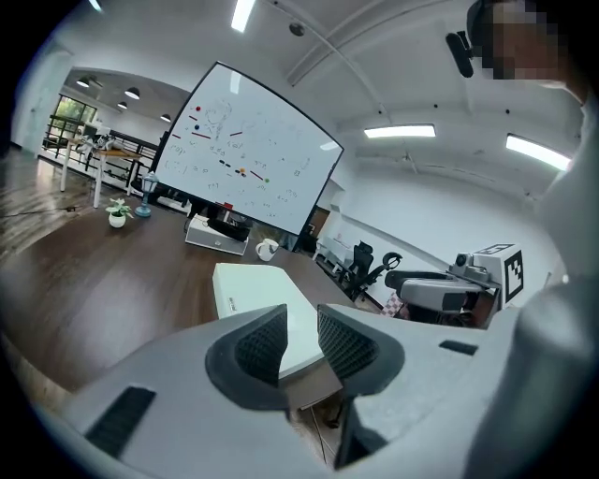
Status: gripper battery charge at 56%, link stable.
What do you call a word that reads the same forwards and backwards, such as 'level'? It is called a palindrome.
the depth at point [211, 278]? 0.37 m
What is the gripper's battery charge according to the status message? The gripper's battery charge is 56%.
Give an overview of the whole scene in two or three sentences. A wide-angle view looks past two dark gripper fingers toward a brown table in a bright indoor workspace. On the table are a pale green object, a small plant and a few other items, with a whiteboard covered in writing and magnets behind. Further back are white walls, ceiling lights, an office chair and another table.
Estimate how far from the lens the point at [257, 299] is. 0.32 m
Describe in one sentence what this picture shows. A gripper is held over a dark wooden table with a pale green box-like object, a small potted plant and other items on it, in a room with a large whiteboard.
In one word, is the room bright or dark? Bright
